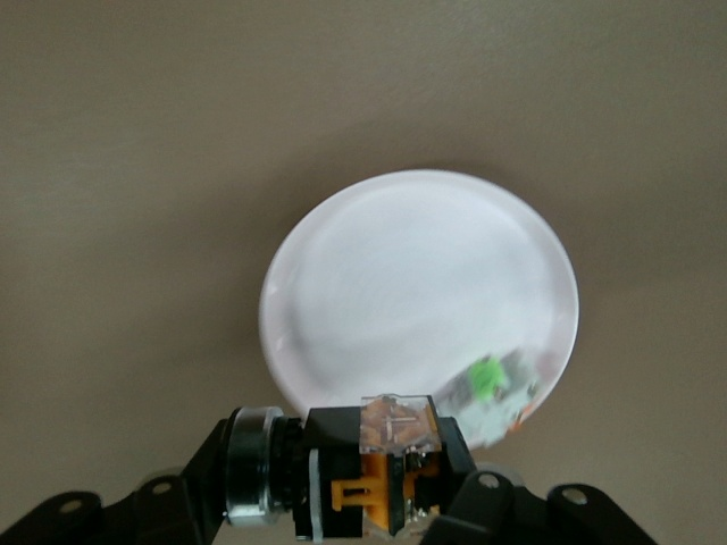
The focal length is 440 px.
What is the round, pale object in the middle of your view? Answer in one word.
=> Plate
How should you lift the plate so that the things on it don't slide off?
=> Grip the rim and keep it level.
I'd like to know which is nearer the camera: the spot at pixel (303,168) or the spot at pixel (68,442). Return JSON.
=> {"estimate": "spot at pixel (303,168)"}
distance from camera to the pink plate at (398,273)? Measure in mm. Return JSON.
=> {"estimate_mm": 265}
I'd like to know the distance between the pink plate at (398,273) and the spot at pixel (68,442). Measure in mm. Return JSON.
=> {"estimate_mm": 283}
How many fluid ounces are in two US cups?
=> 16 fluid ounces
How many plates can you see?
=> There is one plate.
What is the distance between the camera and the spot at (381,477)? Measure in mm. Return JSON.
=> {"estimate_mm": 124}
